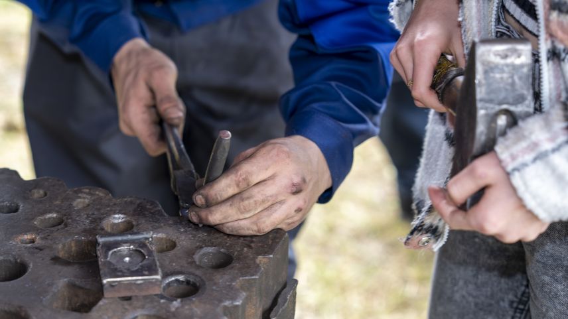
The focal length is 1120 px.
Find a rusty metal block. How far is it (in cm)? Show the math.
Position in the image: (128, 264)
Endpoints: (111, 216), (147, 294)
Size in pixels = √((147 − 111)² + (294 − 216)²) = 86 px
True size ≈ 6.4 cm
Distance from the camera = focal length × true size / size in pixels = 1120 × 6.4 / 86 = 83.3 cm
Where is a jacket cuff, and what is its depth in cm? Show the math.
Position in the image: (326, 144)
Endpoints: (307, 111), (344, 178)
Size in pixels = √((344 − 307)² + (178 − 111)²) = 77 px
True size ≈ 7.3 cm
Distance from the camera = focal length × true size / size in pixels = 1120 × 7.3 / 77 = 106.2 cm
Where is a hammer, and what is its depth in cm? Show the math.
Position in the image: (485, 96)
Endpoints: (466, 207), (509, 39)
Size in pixels = √((509 − 466)² + (207 − 39)²) = 173 px
True size ≈ 12.2 cm
Distance from the camera = focal length × true size / size in pixels = 1120 × 12.2 / 173 = 79.0 cm
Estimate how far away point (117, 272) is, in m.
0.83
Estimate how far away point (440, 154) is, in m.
1.00
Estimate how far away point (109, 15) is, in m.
1.31
